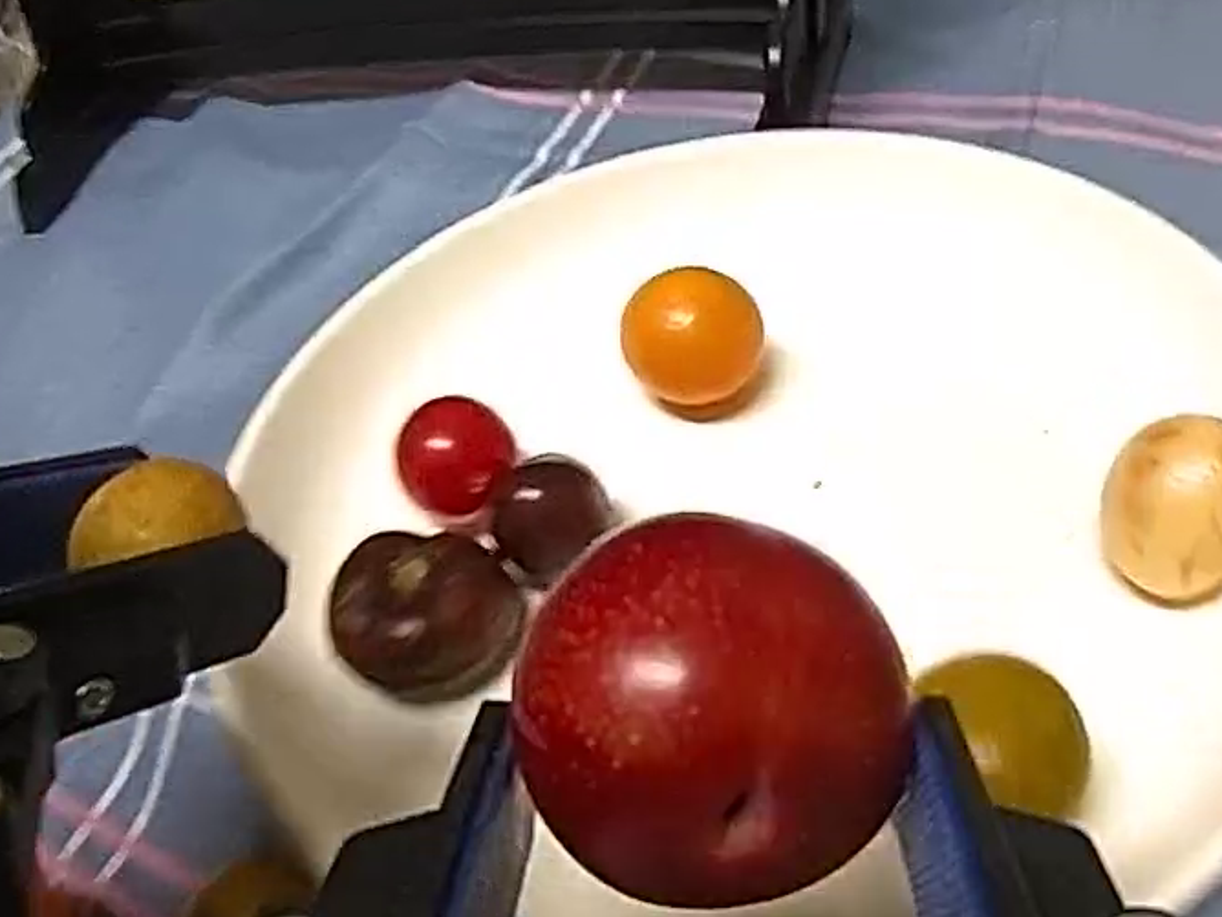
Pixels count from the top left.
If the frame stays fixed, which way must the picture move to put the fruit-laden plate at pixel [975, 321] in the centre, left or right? left
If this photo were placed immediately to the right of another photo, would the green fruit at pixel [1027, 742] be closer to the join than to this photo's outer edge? no
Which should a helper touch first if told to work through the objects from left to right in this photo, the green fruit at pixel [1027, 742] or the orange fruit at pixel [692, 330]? the orange fruit
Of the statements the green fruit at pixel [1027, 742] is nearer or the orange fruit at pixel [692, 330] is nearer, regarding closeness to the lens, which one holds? the green fruit is nearer
